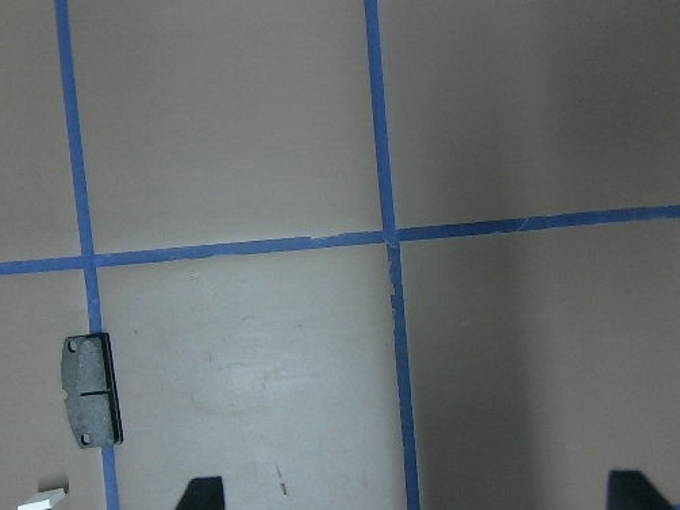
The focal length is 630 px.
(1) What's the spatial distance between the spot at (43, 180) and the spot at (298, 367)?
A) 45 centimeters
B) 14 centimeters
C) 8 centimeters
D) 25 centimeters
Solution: D
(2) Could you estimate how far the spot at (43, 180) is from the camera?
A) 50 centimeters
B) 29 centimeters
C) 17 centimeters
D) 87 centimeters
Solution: A
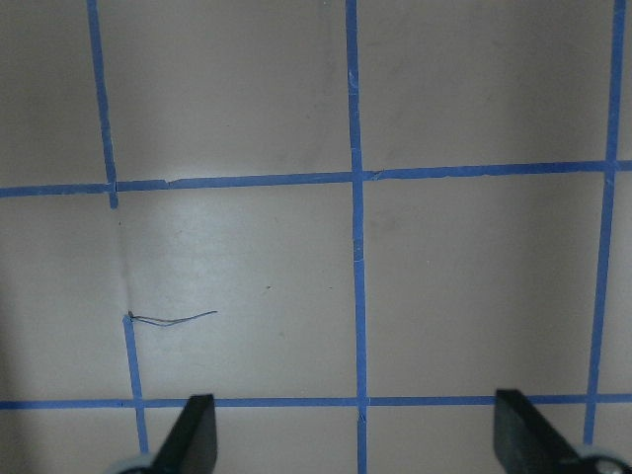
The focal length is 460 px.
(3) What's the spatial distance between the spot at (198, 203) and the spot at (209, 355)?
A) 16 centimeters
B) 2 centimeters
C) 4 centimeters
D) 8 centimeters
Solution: A
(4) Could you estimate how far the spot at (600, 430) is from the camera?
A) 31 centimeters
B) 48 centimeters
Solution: B
